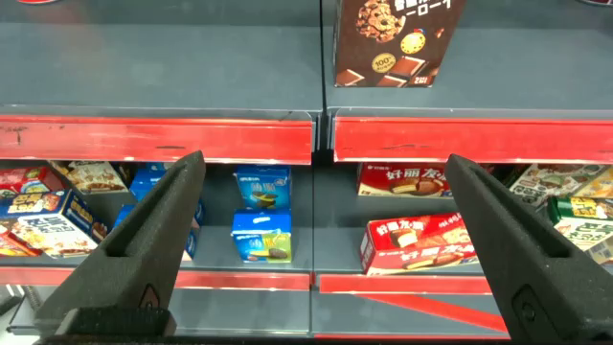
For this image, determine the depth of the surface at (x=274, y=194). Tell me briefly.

Estimated at 589 mm.

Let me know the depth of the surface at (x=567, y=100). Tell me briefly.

Looks like 264 mm.

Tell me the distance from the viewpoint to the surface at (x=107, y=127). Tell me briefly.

Around 266 mm.

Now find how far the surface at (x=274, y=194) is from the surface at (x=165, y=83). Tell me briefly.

Somewhere around 338 mm.

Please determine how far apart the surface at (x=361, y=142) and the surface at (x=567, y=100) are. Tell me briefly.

approx 179 mm

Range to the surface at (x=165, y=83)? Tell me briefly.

Looks like 281 mm.

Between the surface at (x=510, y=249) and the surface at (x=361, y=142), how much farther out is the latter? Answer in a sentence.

Depth difference is 181 mm.

